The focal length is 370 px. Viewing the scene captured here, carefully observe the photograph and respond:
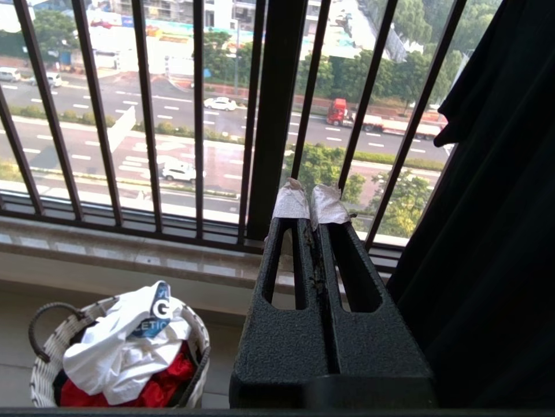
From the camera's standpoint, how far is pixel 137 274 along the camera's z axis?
1.18m

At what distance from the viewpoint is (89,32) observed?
2.756 feet

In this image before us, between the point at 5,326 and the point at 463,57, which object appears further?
the point at 5,326

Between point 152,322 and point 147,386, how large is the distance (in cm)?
12.7

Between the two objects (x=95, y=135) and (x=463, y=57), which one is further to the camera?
(x=95, y=135)

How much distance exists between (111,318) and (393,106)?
2.684ft

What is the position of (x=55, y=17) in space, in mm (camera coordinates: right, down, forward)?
(-488, -420, 823)

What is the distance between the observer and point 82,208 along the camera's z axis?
1200 mm

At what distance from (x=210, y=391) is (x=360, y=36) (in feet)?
3.47

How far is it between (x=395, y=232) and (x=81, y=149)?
3.203 ft

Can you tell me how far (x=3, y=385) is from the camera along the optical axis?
1.06 m

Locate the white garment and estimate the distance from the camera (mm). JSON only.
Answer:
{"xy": [106, 353], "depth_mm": 755}

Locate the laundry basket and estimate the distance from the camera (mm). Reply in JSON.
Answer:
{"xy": [49, 362], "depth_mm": 861}

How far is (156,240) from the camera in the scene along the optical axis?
3.980 feet

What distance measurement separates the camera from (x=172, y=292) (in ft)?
4.04

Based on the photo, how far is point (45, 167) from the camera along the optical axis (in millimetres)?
1135

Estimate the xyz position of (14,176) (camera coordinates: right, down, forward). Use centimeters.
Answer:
(-82.3, -9.9, 116.8)

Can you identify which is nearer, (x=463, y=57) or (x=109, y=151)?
(x=463, y=57)

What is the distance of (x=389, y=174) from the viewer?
1.05 meters
